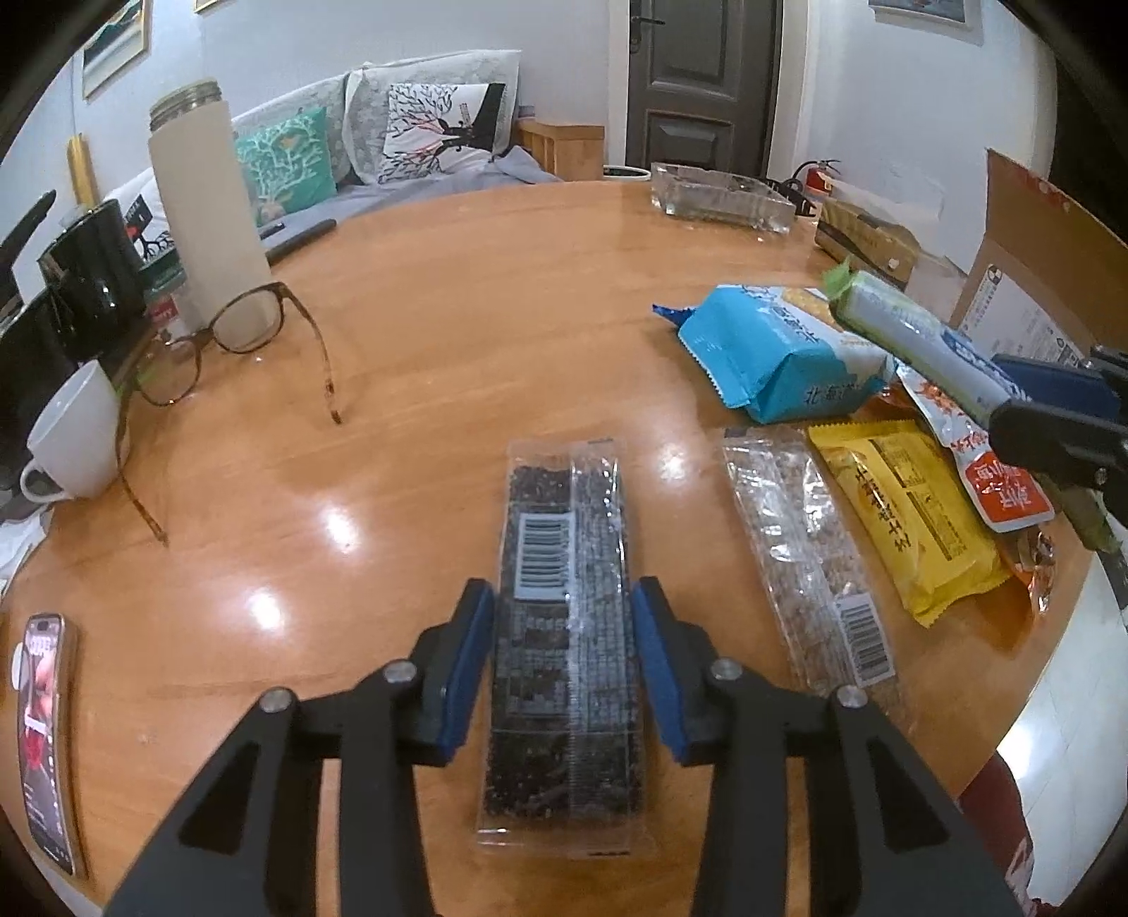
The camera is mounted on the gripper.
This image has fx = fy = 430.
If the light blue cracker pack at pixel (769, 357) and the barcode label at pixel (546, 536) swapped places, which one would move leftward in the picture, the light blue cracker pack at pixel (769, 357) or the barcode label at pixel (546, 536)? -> the light blue cracker pack
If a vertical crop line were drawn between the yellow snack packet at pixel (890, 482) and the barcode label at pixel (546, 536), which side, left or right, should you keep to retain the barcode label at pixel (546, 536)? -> left
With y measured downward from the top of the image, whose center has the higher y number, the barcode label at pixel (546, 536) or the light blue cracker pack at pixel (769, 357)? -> the barcode label
